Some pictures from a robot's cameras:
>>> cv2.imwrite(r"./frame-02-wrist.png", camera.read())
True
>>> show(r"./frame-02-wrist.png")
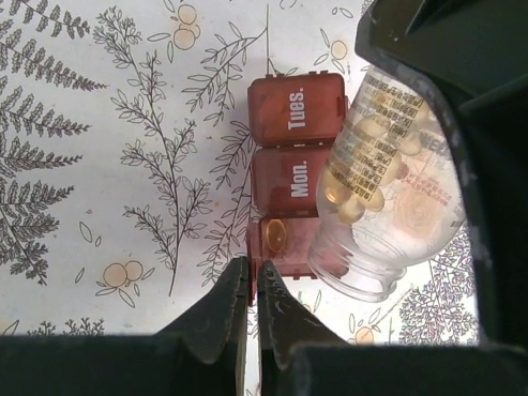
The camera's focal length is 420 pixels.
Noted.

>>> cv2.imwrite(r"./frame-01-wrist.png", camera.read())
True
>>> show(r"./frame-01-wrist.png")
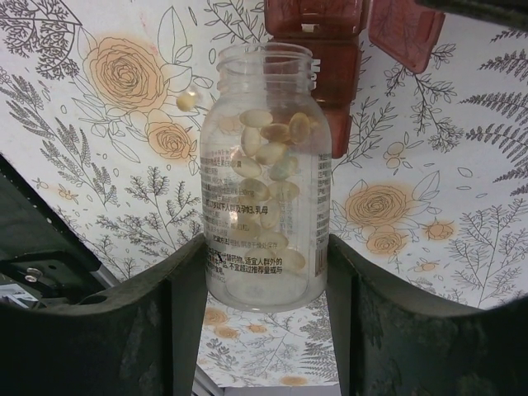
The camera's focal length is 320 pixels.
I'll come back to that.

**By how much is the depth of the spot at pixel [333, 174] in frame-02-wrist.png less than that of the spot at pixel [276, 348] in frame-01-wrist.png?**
259 millimetres

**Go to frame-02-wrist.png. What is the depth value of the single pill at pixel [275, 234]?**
173 millimetres

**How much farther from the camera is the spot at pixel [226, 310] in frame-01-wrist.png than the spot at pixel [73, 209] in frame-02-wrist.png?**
169 millimetres

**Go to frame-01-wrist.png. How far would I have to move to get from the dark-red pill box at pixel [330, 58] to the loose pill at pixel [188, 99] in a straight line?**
80 millimetres

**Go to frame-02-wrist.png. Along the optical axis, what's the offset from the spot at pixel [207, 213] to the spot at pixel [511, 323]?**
-147 millimetres

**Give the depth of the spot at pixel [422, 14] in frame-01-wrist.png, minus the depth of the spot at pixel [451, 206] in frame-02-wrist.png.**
-22 millimetres

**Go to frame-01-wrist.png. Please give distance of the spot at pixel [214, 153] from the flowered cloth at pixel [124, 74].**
93 millimetres

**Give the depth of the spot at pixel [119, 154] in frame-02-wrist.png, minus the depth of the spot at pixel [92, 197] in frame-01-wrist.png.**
-56 millimetres

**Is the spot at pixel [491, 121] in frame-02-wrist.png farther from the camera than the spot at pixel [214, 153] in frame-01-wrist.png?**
no

